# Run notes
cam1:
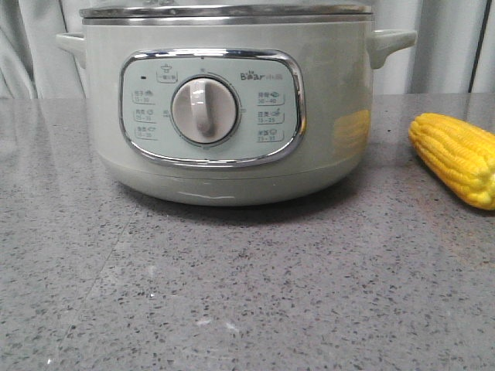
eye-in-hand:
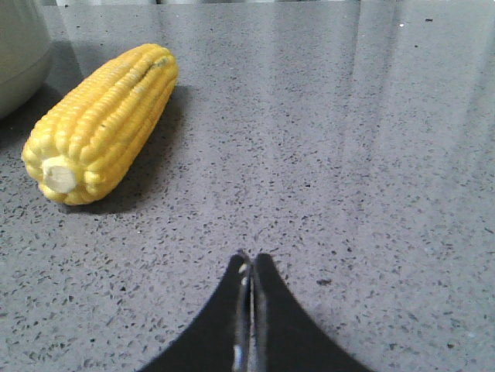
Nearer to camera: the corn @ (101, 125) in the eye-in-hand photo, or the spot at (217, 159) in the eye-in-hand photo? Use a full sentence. Looking at the corn @ (101, 125) in the eye-in-hand photo and the spot at (217, 159) in the eye-in-hand photo, the camera sits closer to the corn @ (101, 125) in the eye-in-hand photo.
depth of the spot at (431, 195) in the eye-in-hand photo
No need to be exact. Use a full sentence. Measured from the camera, the spot at (431, 195) in the eye-in-hand photo is 20 cm away.
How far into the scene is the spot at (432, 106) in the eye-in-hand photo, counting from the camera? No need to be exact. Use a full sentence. The scene depth at the spot at (432, 106) in the eye-in-hand photo is 28 cm.
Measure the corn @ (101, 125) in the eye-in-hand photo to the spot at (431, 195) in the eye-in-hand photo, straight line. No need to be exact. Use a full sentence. The direct distance between the corn @ (101, 125) in the eye-in-hand photo and the spot at (431, 195) in the eye-in-hand photo works out to 17 cm.
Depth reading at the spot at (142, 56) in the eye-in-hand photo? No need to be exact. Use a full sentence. The spot at (142, 56) in the eye-in-hand photo has a depth from the camera of 26 cm.
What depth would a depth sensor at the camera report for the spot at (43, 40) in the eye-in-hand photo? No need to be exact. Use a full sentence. The spot at (43, 40) in the eye-in-hand photo sits 27 cm from the camera.
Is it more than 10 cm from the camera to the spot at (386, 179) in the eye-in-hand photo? yes
